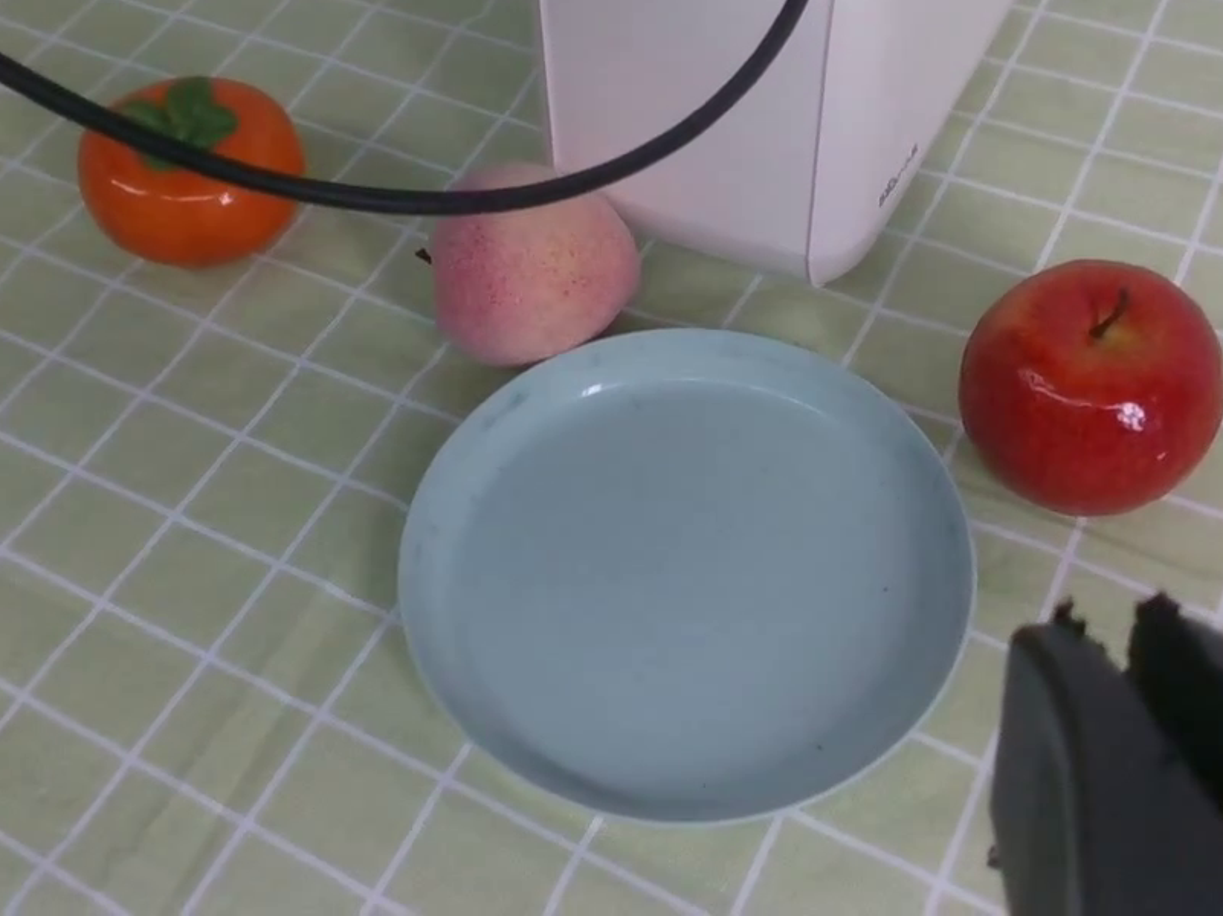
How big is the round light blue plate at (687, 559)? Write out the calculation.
Real size ≈ 18.6 cm
Edges: (399, 577), (973, 577)
Size in the image = 973 − 399 = 574 px
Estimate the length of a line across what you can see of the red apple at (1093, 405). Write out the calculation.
Real size ≈ 8.0 cm
Edges: (1093, 260), (1093, 515)
Size in the image = 515 − 260 = 255 px
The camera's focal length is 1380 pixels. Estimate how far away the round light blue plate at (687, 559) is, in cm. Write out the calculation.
Distance = focal length × real size ÷ size in the image = 1380 × 18.6 ÷ 574 = 44.7 cm
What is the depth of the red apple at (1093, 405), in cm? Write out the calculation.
Distance = focal length × real size ÷ size in the image = 1380 × 8.0 ÷ 255 = 43.3 cm
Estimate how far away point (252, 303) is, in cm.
57.3
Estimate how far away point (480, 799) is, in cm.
42.8
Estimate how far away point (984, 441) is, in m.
0.451
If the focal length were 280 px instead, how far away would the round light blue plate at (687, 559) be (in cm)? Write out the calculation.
Distance = focal length × real size ÷ size in the image = 280 × 18.6 ÷ 574 = 9.1 cm
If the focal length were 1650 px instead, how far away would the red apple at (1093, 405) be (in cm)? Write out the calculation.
Distance = focal length × real size ÷ size in the image = 1650 × 8.0 ÷ 255 = 51.8 cm
